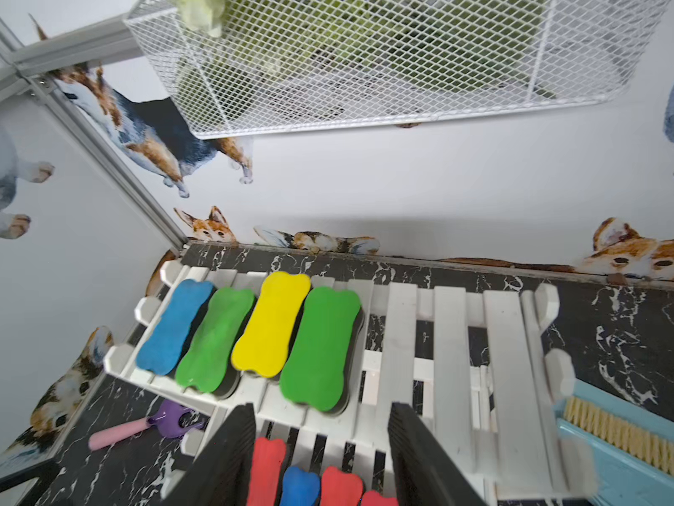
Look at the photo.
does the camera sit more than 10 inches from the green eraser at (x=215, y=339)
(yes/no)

No

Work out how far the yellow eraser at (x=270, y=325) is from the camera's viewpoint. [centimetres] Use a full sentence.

The distance between the lens and the yellow eraser at (x=270, y=325) is 19.1 centimetres.

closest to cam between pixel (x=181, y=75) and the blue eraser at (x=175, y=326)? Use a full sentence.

Between pixel (x=181, y=75) and the blue eraser at (x=175, y=326), the lens is nearest to the blue eraser at (x=175, y=326).

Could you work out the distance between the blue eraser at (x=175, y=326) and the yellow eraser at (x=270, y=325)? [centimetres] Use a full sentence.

Between the blue eraser at (x=175, y=326) and the yellow eraser at (x=270, y=325), the distance is 7.7 centimetres.

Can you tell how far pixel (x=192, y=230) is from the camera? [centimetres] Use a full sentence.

Along the camera's viewing axis, pixel (x=192, y=230) is 75.1 centimetres out.

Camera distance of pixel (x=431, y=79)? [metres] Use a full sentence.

Looking through the camera, pixel (x=431, y=79) is about 0.234 metres away.

